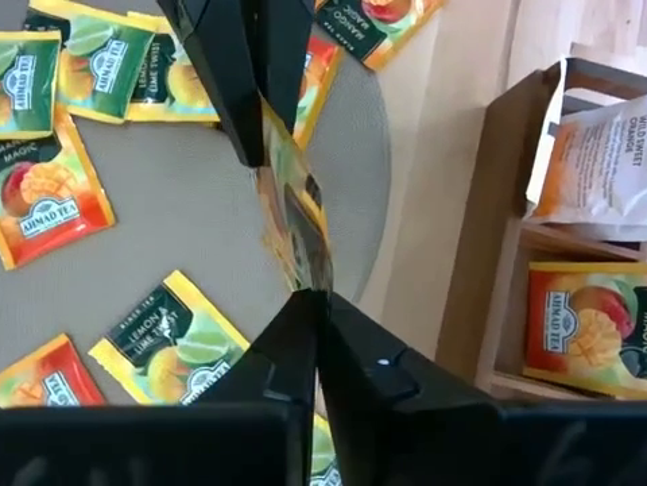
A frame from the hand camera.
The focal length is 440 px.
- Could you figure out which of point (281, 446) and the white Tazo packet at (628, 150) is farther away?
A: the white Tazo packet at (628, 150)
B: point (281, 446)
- A: the white Tazo packet at (628, 150)
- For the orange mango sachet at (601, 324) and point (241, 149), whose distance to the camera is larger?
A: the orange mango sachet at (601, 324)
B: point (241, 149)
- A: the orange mango sachet at (601, 324)
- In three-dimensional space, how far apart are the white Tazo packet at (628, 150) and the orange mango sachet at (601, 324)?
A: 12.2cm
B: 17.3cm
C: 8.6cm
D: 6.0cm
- C: 8.6cm
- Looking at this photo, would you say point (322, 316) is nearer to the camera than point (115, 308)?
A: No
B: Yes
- B: Yes
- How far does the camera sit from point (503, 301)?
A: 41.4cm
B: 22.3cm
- B: 22.3cm
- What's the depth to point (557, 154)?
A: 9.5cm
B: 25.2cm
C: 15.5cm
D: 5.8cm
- B: 25.2cm
